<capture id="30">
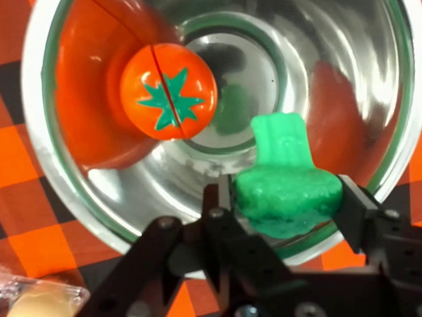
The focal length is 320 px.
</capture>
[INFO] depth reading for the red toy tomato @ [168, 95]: 18.2 centimeters
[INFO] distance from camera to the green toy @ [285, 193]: 14.1 centimeters
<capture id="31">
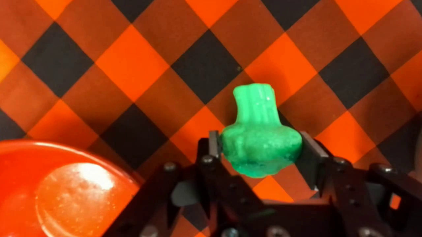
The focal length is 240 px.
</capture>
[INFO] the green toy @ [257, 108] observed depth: 16.4 centimeters
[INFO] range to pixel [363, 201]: 9.0 centimeters
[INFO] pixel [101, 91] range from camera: 19.6 centimeters
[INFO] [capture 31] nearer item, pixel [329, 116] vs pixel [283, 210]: pixel [283, 210]
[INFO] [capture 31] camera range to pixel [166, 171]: 11.2 centimeters
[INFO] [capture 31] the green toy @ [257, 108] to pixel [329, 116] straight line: 7.4 centimeters
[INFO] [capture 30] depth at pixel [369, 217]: 12.7 centimeters
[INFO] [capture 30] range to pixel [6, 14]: 21.0 centimeters
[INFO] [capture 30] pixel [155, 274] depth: 9.3 centimeters
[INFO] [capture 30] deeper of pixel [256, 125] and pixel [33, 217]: pixel [33, 217]
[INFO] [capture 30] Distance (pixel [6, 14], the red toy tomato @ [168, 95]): 12.3 centimeters
